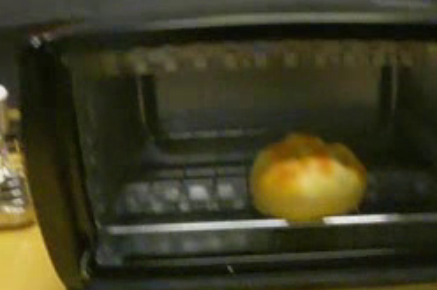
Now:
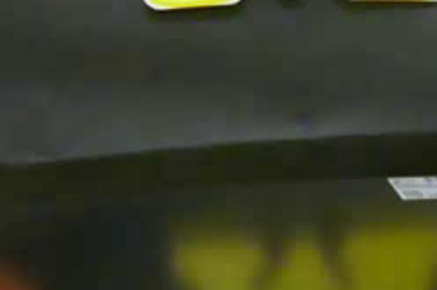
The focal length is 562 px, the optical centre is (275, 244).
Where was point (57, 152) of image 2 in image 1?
[105, 11]
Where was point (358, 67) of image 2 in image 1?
out of view
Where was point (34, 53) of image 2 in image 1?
out of view
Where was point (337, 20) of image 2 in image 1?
out of view
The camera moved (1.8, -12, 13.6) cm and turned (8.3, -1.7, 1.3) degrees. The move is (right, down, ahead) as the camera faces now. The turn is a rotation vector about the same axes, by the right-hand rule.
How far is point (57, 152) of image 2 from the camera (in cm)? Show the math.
Same point in image 1: (105, 11)
Lens distortion: too large to triangulate
Depth by eye ≈ 49.9 cm
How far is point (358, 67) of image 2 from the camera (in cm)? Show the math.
Same point in image 1: out of view, so can't triangulate
Depth by eye ≈ 51.1 cm
